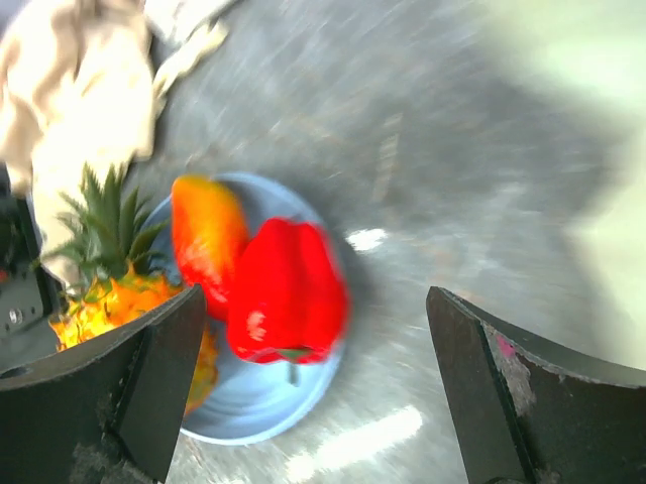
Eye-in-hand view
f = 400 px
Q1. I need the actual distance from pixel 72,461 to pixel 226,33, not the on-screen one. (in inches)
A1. It comes to 15 inches.

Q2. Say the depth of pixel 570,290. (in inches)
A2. Maybe 10 inches.

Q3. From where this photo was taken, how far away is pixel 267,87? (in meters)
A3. I'd estimate 0.34 meters.

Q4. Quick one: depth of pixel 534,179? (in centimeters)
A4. That's 26 centimeters.

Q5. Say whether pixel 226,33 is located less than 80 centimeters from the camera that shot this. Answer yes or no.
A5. Yes

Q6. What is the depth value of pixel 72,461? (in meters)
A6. It's about 0.07 meters away.

